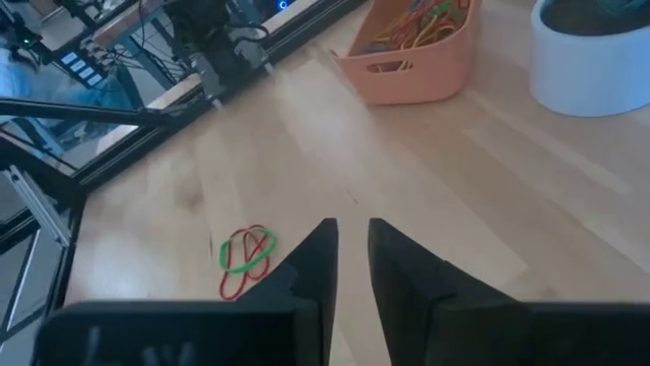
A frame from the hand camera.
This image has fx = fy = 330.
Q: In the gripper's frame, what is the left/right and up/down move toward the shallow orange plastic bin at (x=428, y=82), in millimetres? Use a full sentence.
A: The in-plane displacement from the gripper axis to the shallow orange plastic bin at (x=428, y=82) amounts to 95 mm right and 32 mm up.
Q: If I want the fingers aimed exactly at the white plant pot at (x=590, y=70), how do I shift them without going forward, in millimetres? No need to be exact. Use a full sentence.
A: To line the gripper up with the white plant pot, it should move 186 mm right and 48 mm up.
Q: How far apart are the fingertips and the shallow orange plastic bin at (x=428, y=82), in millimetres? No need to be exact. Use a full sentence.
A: From the fingertips, the distance to the shallow orange plastic bin comes to 269 mm.
